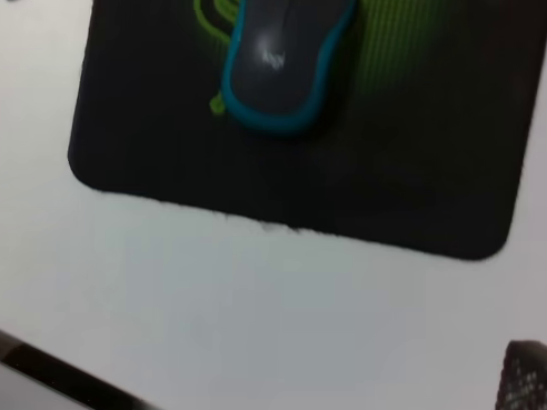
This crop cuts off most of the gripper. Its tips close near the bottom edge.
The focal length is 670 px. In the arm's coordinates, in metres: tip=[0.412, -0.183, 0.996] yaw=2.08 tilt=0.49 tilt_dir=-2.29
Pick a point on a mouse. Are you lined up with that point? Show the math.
Mouse: at (288, 42)
Where the gripper would land: (298, 312)
Gap right in the image ≈ 0.000 m
Gap up in the image ≈ 0.137 m
Image right, in the arm's axes = (cos(yaw), sin(yaw)) = (cos(2.08), sin(2.08)) = (-0.487, 0.873)
Image up, in the arm's axes = (-sin(yaw), cos(yaw)) = (-0.873, -0.487)
Move = gap right * image right + gap up * image up = 0.000 * (-0.487, 0.873) + 0.137 * (-0.873, -0.487) = (-0.120, -0.067) m
Target = tip + move = (0.412, -0.183) + (-0.120, -0.067) = (0.292, -0.250) m
Length of the move = sqrt((-0.120)^2 + (-0.067)^2) = 0.137 m
Lined up (within 0.02 m)? 0.137 >= 0.02, so no
